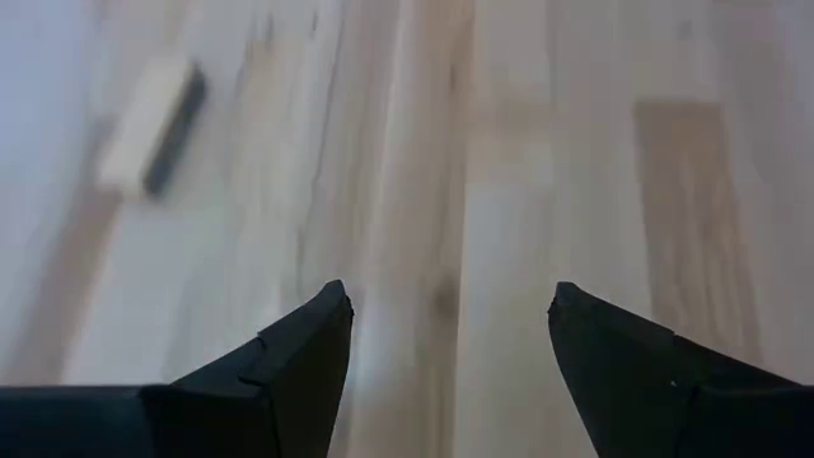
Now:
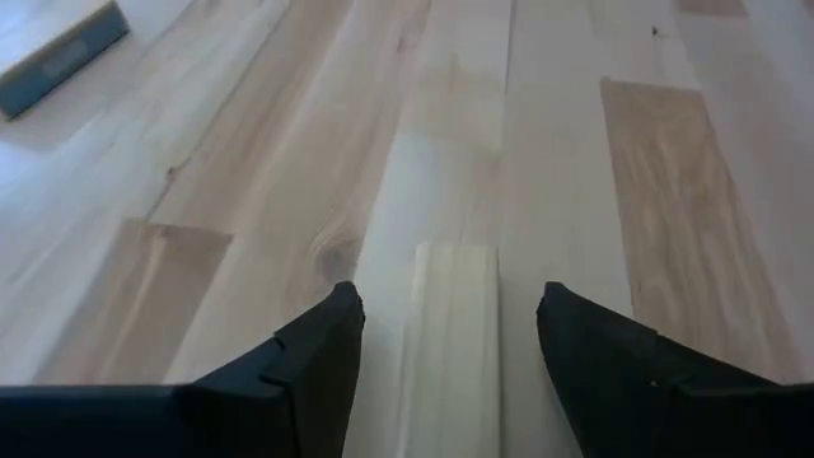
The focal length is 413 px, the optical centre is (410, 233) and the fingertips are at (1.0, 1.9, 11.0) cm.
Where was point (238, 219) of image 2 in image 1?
[364, 270]
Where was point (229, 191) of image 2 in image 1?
[350, 245]
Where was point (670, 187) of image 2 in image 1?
[687, 214]
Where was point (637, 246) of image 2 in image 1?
[657, 268]
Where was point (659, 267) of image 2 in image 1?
[672, 286]
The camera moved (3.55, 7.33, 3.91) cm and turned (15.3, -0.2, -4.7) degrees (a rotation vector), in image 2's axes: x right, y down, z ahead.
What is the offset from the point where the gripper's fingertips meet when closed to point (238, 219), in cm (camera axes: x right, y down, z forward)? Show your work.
Same point in image 1: (364, 270)
Lens distortion: small
Without the rotation = (364, 270) rotated by (-15.3, 0.2, 4.7) degrees = (355, 382)
Parallax in y = 382 - 219 = 163 px
Pixels from centre = 382 - 233 = 149 px
Depth = (focal length · move down - pixels from centre · move ahead) / parallax = (413 · 7.33 - 149 · 3.91) / 163 = (3027.29 - 582.59) / 163 = 2444.7 / 163 = 15.0 cm
Right of the camera = (x - centre x) · depth / focal length = (238 - 410) · 15.0 / 413 = -6.2 cm
Down from the camera = (y - centre y) · depth / focal length = (219 - 233) · 15.0 / 413 = -0.5 cm
From the fingertips = (right, down, depth) - fingertips = (-6.2, -0.5, 15.0) - (1.0, 1.9, 11.0) = (-7.2, -2.4, 4.0) cm
Between the fingers? no
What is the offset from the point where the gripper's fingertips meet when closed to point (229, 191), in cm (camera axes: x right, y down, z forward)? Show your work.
Same point in image 1: (350, 245)
Lens distortion: small
Without the rotation = (350, 245) rotated by (-15.3, 0.2, 4.7) degrees = (343, 354)
Parallax in y = 354 - 191 = 163 px
Pixels from centre = 354 - 233 = 121 px
Depth = (focal length · move down - pixels from centre · move ahead) / parallax = (413 · 7.33 - 121 · 3.91) / 163 = (3027.29 - 473.11) / 163 = 2554.18 / 163 = 15.7 cm
Right of the camera = (x - centre x) · depth / focal length = (229 - 410) · 15.7 / 413 = -6.9 cm
Down from the camera = (y - centre y) · depth / focal length = (191 - 233) · 15.7 / 413 = -1.6 cm
From the fingertips = (right, down, depth) - fingertips = (-6.9, -1.6, 15.7) - (1.0, 1.9, 11.0) = (-7.9, -3.5, 4.7) cm
Between the fingers? no
